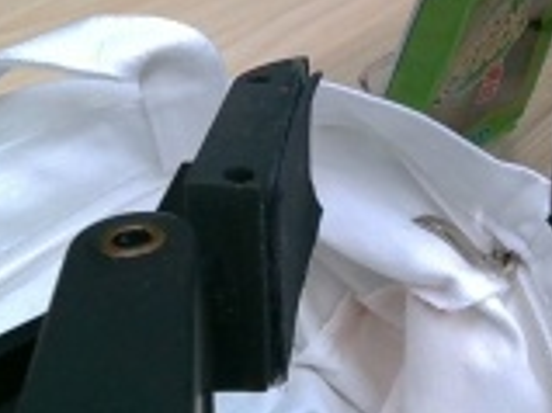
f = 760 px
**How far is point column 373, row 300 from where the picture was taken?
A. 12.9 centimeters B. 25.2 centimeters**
B.

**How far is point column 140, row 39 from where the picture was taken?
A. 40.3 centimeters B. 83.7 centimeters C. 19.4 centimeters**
C.

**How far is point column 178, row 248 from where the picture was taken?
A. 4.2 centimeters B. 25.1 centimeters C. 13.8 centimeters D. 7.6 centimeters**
D.

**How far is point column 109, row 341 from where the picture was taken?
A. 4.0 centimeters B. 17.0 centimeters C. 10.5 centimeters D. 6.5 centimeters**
D.

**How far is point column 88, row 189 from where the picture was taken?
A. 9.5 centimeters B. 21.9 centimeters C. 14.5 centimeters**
B.

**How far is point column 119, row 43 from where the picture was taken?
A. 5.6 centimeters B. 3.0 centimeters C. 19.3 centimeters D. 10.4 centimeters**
C.

